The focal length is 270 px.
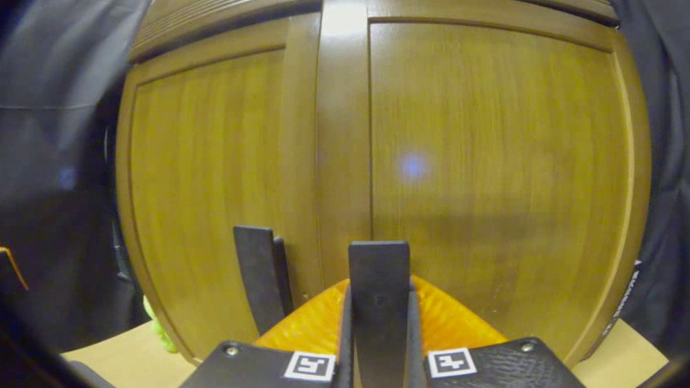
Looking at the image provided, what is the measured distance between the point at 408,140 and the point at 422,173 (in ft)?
0.082

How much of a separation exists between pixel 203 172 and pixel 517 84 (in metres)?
0.254

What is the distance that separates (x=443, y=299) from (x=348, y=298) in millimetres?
46

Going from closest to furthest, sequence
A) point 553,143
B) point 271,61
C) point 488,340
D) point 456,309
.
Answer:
1. point 488,340
2. point 456,309
3. point 553,143
4. point 271,61

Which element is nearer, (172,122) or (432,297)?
(432,297)

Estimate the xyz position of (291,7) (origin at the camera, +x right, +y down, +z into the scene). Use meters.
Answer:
(-0.051, -0.172, 0.169)

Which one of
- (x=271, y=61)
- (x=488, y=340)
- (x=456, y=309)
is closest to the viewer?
(x=488, y=340)

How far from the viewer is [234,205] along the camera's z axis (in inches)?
7.98

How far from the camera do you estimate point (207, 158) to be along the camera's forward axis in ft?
0.669

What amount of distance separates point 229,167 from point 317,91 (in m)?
0.097

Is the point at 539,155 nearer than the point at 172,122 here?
Yes

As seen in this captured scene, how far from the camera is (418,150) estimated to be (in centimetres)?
16.0

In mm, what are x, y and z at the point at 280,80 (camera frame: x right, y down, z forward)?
(-50, -94, 179)

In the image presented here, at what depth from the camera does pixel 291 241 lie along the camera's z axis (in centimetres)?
18.2

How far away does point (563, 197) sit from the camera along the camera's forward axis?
0.468 feet

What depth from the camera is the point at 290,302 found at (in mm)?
170

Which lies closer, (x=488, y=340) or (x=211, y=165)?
(x=488, y=340)

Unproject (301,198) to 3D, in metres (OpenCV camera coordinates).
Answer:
(-0.029, 0.003, 0.177)

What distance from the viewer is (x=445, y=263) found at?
0.166m

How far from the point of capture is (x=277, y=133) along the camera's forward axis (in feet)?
0.603

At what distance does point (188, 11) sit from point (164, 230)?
0.264 metres

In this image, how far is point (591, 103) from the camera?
0.124 meters

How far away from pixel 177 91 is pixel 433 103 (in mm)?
232
